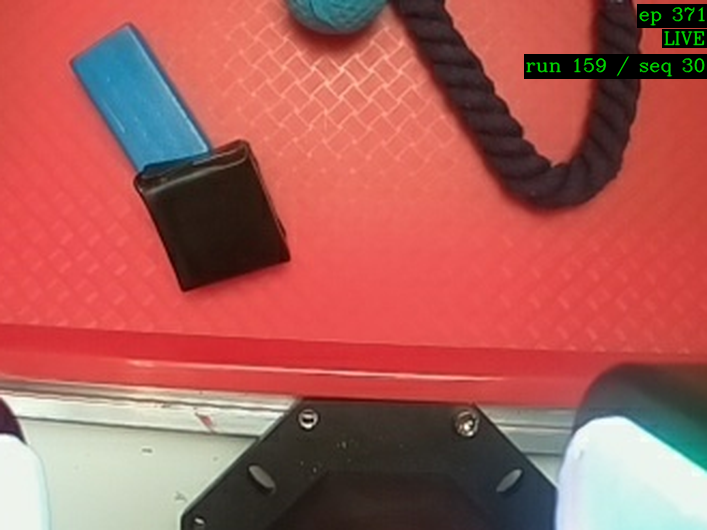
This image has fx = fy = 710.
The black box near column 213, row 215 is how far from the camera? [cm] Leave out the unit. 26.5
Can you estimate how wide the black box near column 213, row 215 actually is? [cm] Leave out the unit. 4.3
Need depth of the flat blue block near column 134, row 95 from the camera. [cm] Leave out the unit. 28.4
